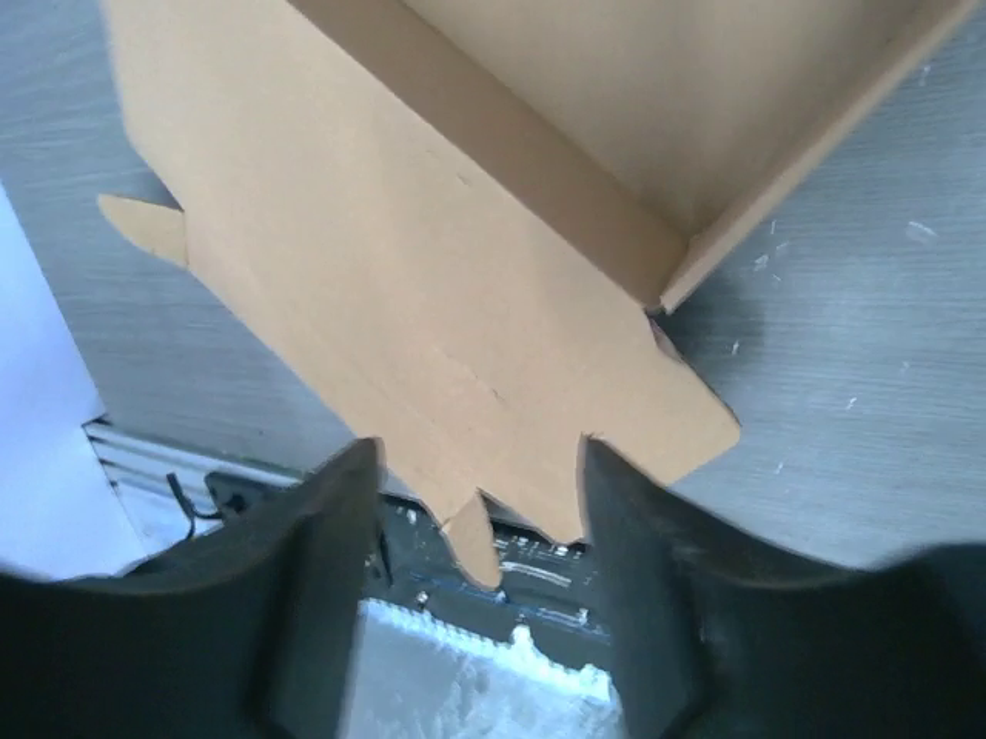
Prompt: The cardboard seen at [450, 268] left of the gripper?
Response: Yes.

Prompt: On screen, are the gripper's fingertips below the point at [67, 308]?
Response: Yes.

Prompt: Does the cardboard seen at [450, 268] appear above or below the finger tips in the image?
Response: Above.

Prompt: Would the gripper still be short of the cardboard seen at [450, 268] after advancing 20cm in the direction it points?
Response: No.

